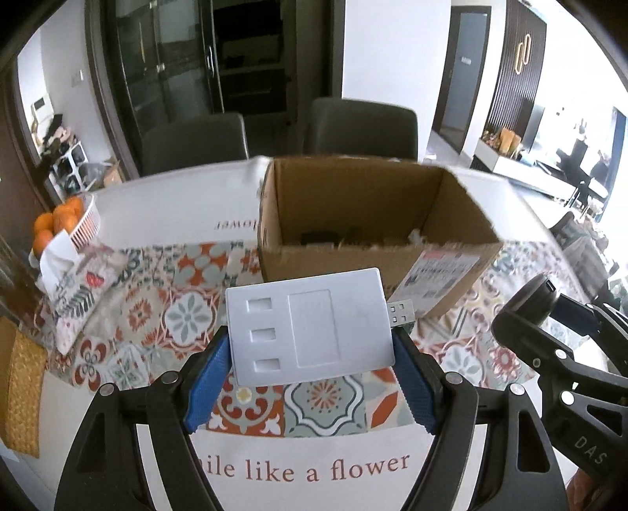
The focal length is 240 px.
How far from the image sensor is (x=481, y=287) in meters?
0.334

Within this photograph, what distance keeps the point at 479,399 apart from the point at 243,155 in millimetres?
686

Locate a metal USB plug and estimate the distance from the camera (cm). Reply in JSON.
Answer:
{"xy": [401, 311], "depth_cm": 11.2}

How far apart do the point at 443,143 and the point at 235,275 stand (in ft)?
11.029

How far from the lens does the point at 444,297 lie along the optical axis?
0.847ft

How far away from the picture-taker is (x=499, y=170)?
175.1cm

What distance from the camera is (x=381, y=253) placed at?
7.33 inches

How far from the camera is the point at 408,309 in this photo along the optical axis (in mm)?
115

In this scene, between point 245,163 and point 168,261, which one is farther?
point 245,163

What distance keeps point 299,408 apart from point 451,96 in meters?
3.924

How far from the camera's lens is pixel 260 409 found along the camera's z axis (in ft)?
0.775

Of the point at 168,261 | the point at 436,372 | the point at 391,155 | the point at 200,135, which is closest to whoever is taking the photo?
the point at 436,372

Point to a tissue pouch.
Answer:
(75,291)

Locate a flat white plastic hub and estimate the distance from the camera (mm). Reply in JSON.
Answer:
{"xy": [310, 324], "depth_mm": 106}

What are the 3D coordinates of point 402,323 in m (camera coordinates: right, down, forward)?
(0.043, 0.027, 0.107)

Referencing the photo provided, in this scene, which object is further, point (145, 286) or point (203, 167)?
point (203, 167)

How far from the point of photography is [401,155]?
70.3cm

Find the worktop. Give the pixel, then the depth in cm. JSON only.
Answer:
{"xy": [298, 472], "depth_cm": 19.1}

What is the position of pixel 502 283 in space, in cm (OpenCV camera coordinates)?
(34.9, 2.9, 33.9)

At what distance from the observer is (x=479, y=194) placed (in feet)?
1.668

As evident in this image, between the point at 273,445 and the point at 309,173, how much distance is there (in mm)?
321
